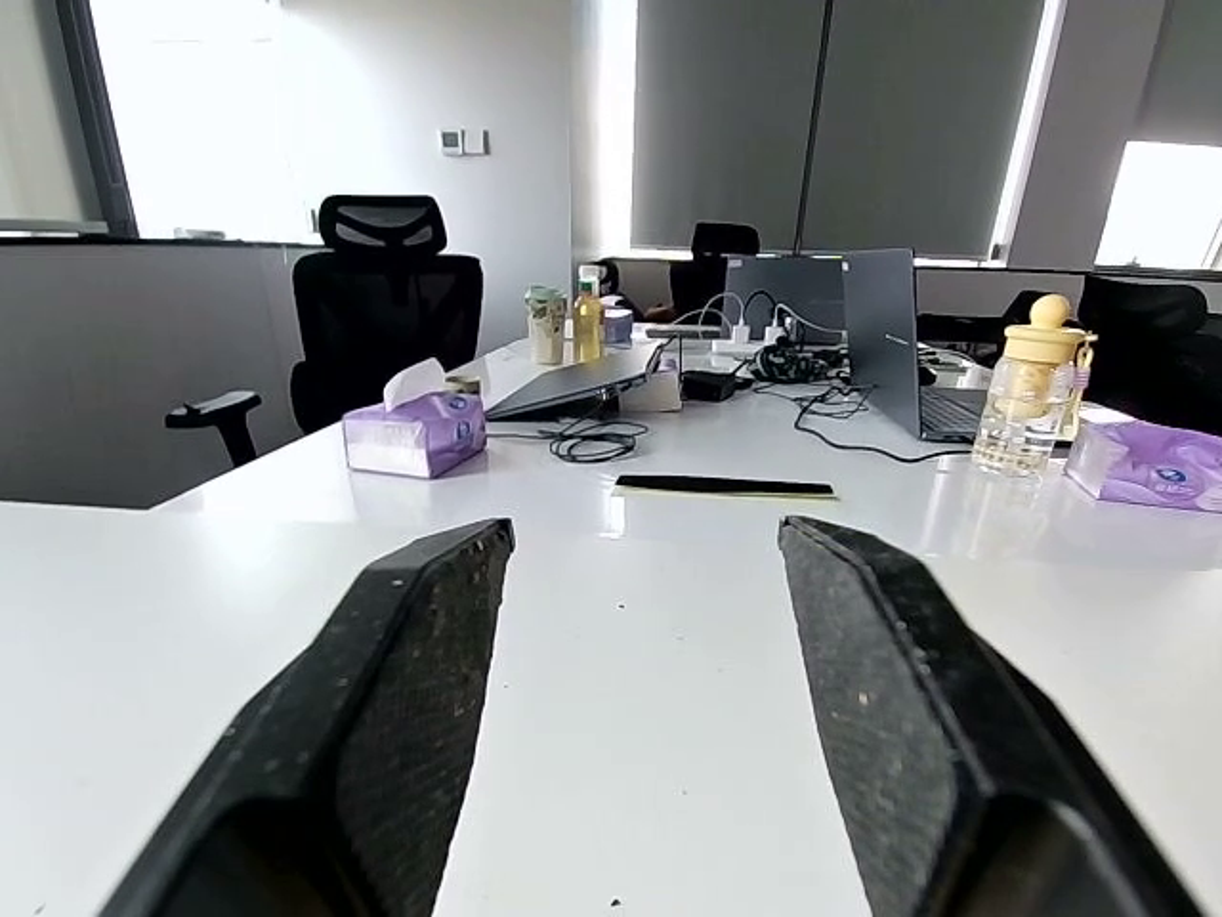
Scanning the photo from its left edge to its right, does the centre come after or before the bottle located at 1037,377?
before
If the left half of the photo were blacked out, could you still see the bottle located at 1037,377?
yes
